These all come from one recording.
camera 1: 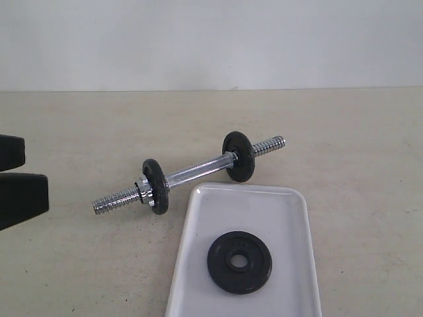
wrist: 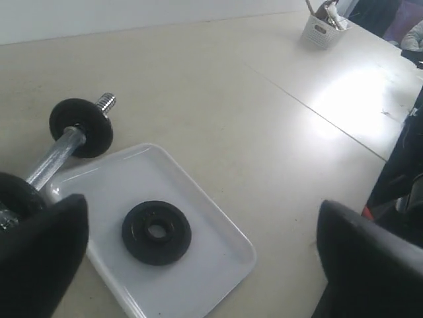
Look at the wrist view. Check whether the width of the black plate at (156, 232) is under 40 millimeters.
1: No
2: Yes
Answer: 1
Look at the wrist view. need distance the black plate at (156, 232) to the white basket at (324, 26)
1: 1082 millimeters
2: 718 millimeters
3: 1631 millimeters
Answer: 1
